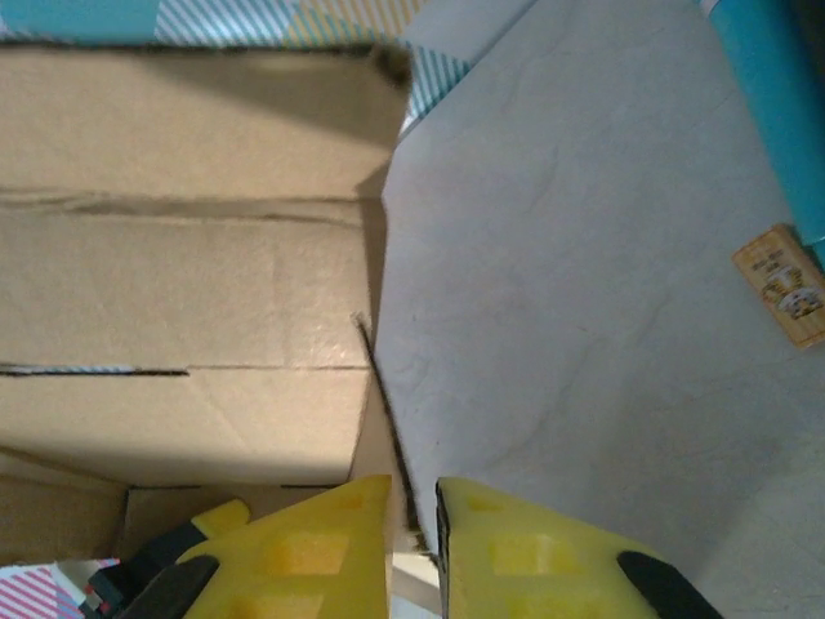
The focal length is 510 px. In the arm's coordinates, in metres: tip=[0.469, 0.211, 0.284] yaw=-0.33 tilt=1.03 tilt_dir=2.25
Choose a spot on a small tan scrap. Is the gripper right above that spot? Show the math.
Small tan scrap: pixel (781, 285)
Where the gripper would land: right of the picture
Error right in the picture ≈ -0.025 m
Error up in the picture ≈ 0.048 m
Picture right, in the arm's axes = (cos(yaw), sin(yaw)) = (cos(-0.33), sin(-0.33)) = (0.946, -0.324)
Picture up, in the arm's axes = (-sin(yaw), cos(yaw)) = (0.324, 0.946)
Move = error right * picture right + error up * picture up = -0.025 * (0.946, -0.324) + 0.048 * (0.324, 0.946) = (-0.008, 0.054) m
Goal = tip + move = (0.469, 0.211) + (-0.008, 0.054) = (0.461, 0.265) m
Length of the move = sqrt((-0.008)^2 + 0.054^2) = 0.055 m
Lined up (within 0.02 m)? 0.055 >= 0.02, so no
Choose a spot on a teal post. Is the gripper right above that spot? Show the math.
Teal post: pixel (761, 103)
Where the gripper would land: right of the picture
Error right in the picture ≈ -0.025 m
Error up in the picture ≈ 0.137 m
Picture right, in the arm's axes = (cos(yaw), sin(yaw)) = (cos(-0.33), sin(-0.33)) = (0.946, -0.324)
Picture up, in the arm's axes = (-sin(yaw), cos(yaw)) = (0.324, 0.946)
Move = error right * picture right + error up * picture up = -0.025 * (0.946, -0.324) + 0.137 * (0.324, 0.946) = (0.021, 0.138) m
Goal = tip + move = (0.469, 0.211) + (0.021, 0.138) = (0.490, 0.349) m
Length of the move = sqrt(0.021^2 + 0.138^2) = 0.140 m
Lined up (within 0.02 m)? 0.140 >= 0.02, so no
